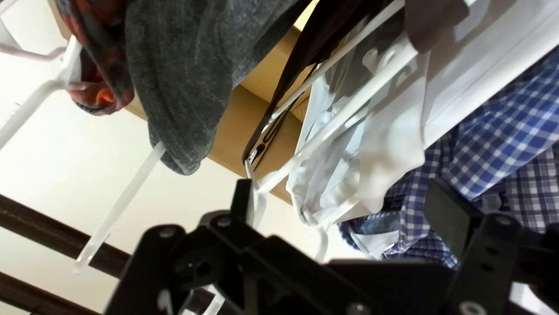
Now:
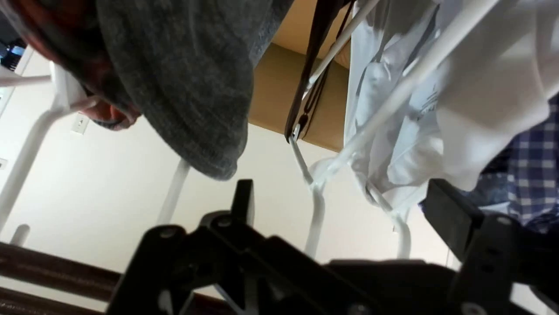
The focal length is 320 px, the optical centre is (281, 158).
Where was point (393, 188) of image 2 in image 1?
[321, 210]
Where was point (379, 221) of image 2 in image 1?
hidden
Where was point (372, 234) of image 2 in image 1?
hidden
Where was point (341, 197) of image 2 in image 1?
hidden
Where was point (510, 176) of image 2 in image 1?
[403, 207]
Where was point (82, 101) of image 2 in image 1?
[77, 82]
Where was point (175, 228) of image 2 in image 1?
on the gripper
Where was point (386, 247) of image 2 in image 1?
hidden
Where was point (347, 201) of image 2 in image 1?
hidden
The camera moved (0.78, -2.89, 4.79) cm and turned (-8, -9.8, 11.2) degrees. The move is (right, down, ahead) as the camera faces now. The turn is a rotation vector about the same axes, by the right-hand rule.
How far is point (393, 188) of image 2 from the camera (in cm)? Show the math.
In image 1: (321, 210)
Lens distortion: small
Without the rotation = (321, 210) rotated by (8, 9.8, -11.2) degrees = (383, 152)
Parallax in y = 152 - 188 = -36 px
Pixels from centre = 152 - 158 = -6 px
Depth = (focal length * move down - pixels from centre * move ahead) / parallax = (320 * (-2.89) - (-6) * 4.79) / (-36) = (-924.8 - (-28.74)) / (-36) = -896.06 / (-36) = 24.9 cm
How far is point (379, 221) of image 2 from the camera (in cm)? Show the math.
In image 1: hidden, so can't triangulate
Depth: about 207.2 cm
